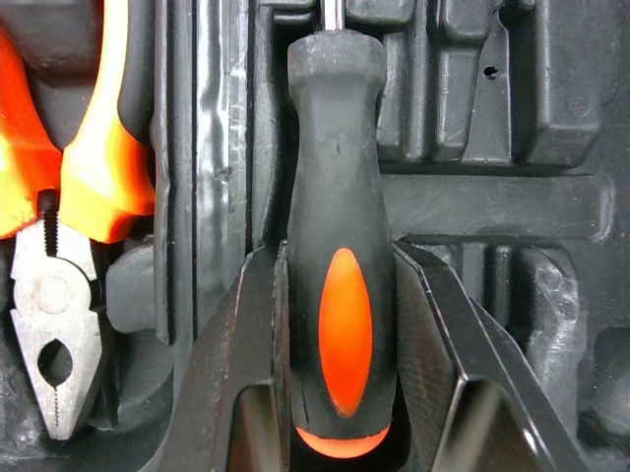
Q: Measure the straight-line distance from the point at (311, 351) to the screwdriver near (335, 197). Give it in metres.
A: 0.034 m.
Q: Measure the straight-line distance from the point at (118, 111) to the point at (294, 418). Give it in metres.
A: 0.089 m.
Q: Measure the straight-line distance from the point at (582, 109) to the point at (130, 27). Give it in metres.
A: 0.118 m.
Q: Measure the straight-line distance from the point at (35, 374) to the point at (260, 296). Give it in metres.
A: 0.092 m.
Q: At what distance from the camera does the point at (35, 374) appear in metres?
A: 0.115 m.
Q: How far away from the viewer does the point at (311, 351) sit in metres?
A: 0.082 m.
